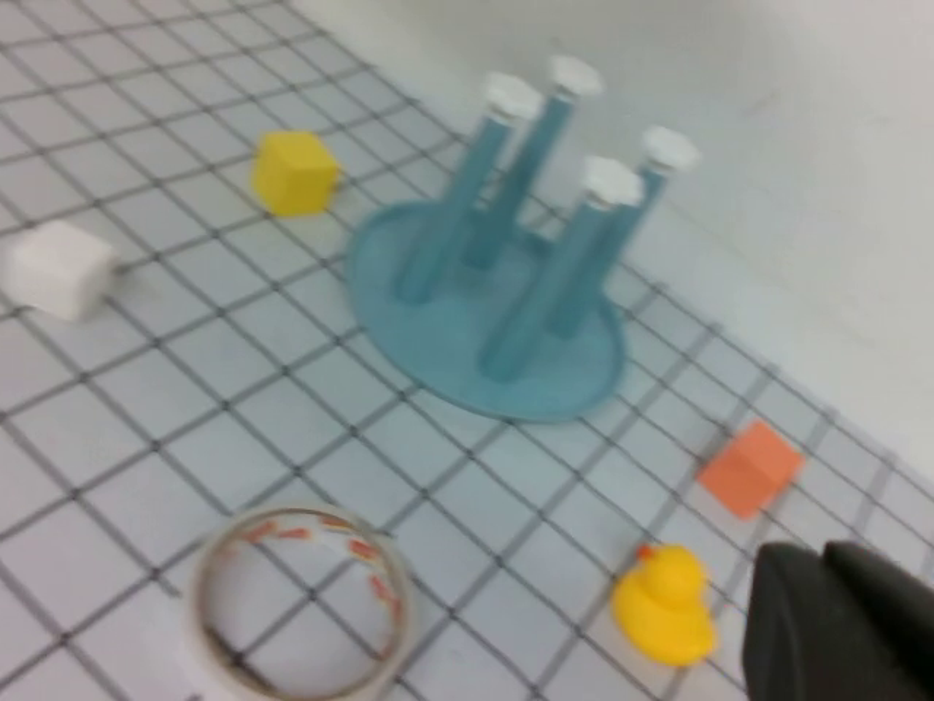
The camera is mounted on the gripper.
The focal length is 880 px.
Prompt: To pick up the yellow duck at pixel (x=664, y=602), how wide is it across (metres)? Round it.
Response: 0.04 m

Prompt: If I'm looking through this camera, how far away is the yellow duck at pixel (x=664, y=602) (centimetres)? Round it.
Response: 40 cm

